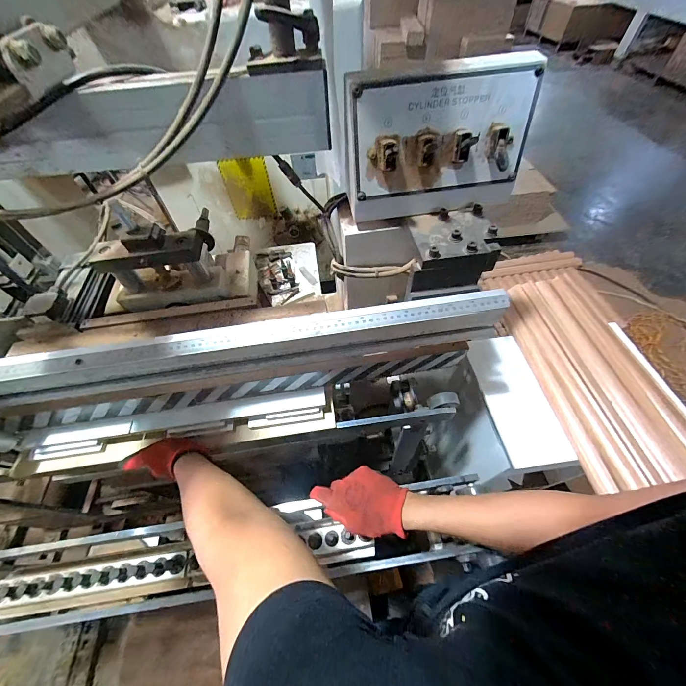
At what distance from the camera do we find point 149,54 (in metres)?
0.63

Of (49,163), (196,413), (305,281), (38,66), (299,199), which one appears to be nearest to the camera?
(38,66)

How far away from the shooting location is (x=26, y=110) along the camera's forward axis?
313 mm

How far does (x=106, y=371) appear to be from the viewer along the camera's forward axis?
0.42 metres

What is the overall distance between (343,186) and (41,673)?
70.58 inches

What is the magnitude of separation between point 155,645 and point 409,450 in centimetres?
94.6

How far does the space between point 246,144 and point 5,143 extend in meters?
0.27

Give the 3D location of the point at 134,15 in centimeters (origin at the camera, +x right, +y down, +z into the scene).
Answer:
(-39.8, -62.3, 57.9)

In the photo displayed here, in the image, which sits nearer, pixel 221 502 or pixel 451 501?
pixel 221 502

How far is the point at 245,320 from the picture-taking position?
25.43 inches

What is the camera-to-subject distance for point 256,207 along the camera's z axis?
148.5 cm

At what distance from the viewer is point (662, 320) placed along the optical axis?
153.3cm

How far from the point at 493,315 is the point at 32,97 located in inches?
22.84

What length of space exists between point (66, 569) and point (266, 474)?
48.2cm

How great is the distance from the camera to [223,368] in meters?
0.46

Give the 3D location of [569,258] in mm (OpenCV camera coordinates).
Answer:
(1165, -432, 1563)

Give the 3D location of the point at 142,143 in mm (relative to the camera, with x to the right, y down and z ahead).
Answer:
(-244, -244, 371)

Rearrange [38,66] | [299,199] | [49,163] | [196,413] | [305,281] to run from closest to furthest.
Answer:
[38,66] < [49,163] < [196,413] < [305,281] < [299,199]

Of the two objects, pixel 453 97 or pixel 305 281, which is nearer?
pixel 453 97

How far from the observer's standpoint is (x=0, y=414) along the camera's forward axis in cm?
47.3

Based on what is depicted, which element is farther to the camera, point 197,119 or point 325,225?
point 325,225

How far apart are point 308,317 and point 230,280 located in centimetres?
36.5

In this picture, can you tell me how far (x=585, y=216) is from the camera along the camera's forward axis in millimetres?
2228
